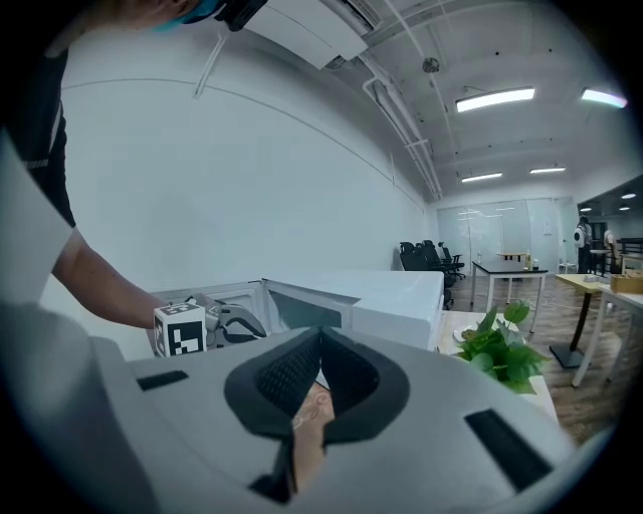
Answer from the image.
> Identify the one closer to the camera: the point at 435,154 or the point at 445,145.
the point at 445,145
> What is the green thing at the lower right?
A leafy plant
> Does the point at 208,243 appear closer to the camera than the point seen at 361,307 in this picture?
nope
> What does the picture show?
A dark-tipped gripper is in front of a white box-like object, with a person at the left holding a device with a black-and-white marker cube, and an office-like room with tables and chairs behind.
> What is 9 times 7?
9 times 7 is 63.
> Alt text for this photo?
Fisheye view from a gripper of a white-walled room with a person's arm, a leafy plant and some tables.
